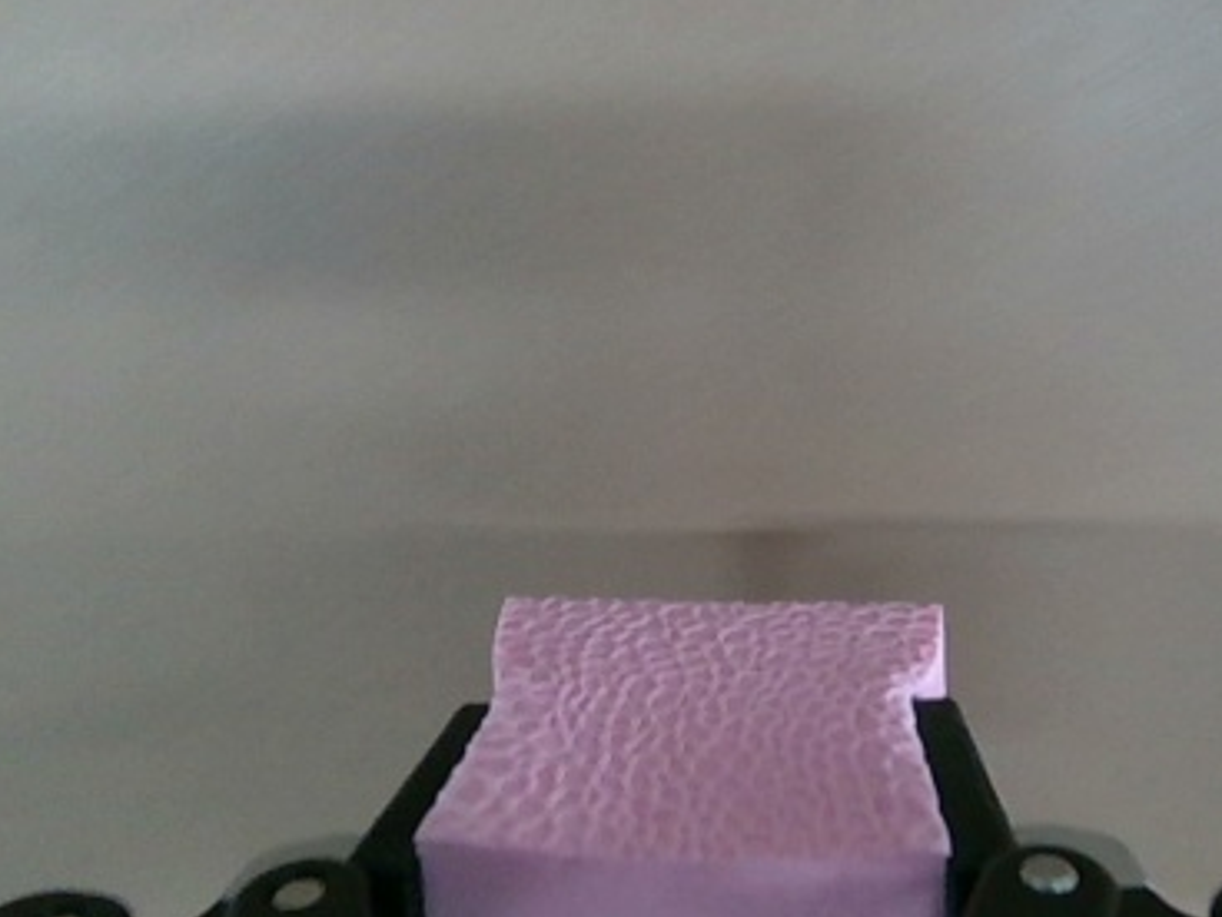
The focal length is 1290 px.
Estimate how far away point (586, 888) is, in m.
0.124
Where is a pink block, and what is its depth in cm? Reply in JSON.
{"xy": [685, 835], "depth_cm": 12.7}
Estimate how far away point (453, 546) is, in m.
0.222
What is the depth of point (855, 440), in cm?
21.5
